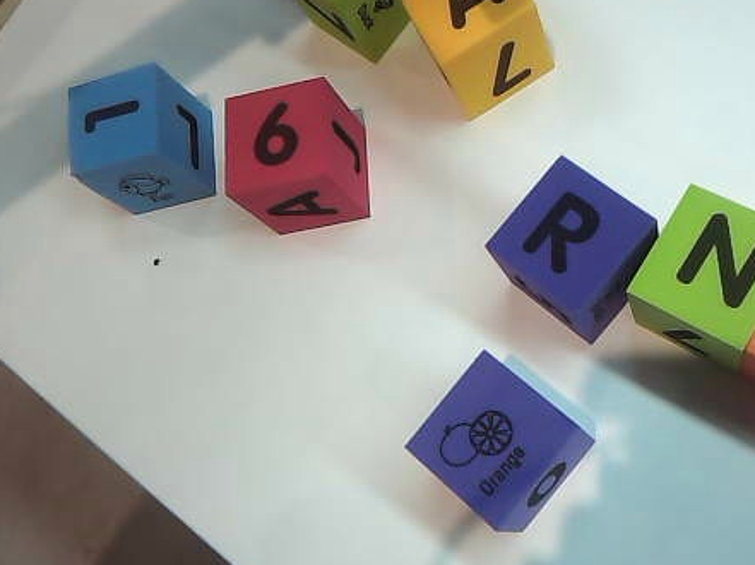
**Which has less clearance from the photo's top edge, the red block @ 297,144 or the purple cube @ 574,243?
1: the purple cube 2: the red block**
2

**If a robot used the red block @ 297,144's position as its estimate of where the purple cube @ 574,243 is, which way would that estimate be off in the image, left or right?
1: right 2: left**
2

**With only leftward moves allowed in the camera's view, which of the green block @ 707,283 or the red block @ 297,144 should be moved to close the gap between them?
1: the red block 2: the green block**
2

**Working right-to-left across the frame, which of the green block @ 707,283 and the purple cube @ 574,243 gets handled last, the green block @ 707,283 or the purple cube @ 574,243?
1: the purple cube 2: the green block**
1

